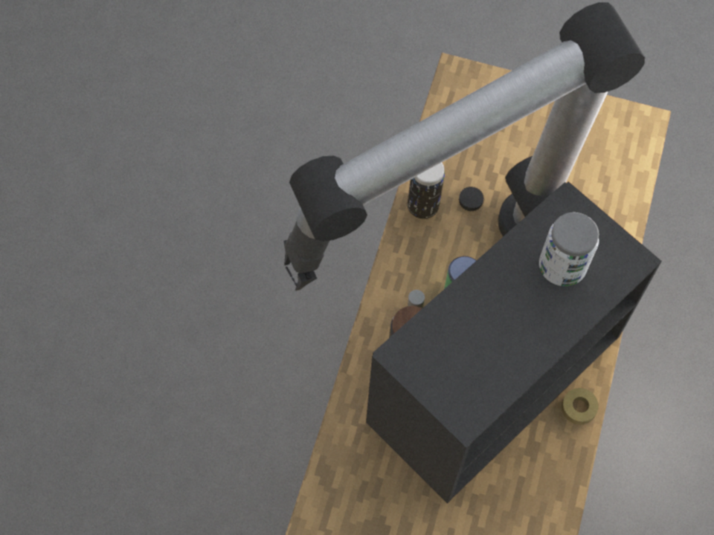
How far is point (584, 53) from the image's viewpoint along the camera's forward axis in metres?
1.987

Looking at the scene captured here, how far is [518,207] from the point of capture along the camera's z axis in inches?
96.83

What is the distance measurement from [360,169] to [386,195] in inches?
50.16

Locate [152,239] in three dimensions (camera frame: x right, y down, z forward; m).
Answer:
(-0.537, -0.073, 3.261)

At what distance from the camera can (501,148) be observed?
2.626 meters

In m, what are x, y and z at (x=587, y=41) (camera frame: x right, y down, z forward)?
(0.369, -0.362, 1.983)

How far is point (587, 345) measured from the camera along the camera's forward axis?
7.362 ft

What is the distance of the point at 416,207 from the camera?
98.76 inches

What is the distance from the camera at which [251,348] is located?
3135 mm

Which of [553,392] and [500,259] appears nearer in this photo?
[500,259]

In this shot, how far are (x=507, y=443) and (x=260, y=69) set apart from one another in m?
1.572

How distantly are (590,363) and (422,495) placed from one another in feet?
1.391

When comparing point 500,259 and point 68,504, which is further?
point 68,504

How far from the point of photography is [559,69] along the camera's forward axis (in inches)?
78.69

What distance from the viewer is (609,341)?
95.58 inches

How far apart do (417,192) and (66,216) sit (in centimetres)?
121.8

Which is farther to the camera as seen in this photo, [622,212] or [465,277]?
[622,212]
